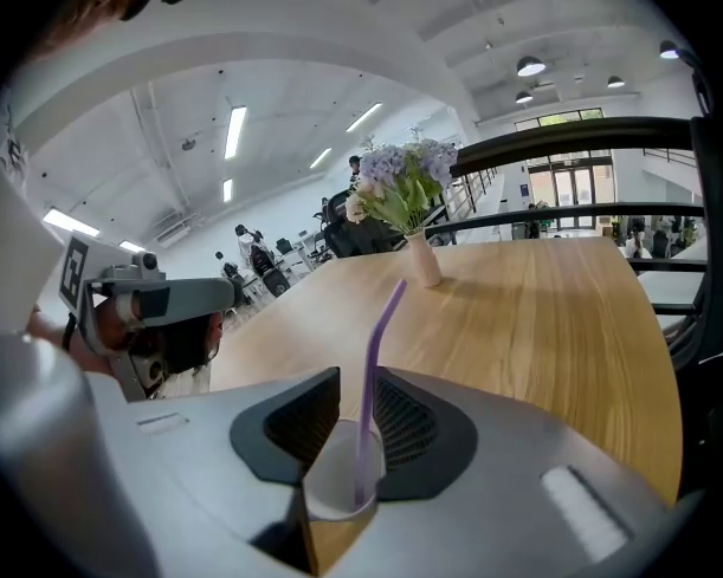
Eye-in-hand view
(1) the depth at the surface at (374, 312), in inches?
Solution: 16.6 in.
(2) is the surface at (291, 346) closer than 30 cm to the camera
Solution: No.
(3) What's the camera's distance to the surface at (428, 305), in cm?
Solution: 35.3 cm.
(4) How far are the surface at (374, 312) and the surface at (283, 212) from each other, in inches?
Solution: 224.3 in.
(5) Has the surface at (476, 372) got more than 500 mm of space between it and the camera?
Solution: No.
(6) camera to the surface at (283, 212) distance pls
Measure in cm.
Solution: 496.7 cm.
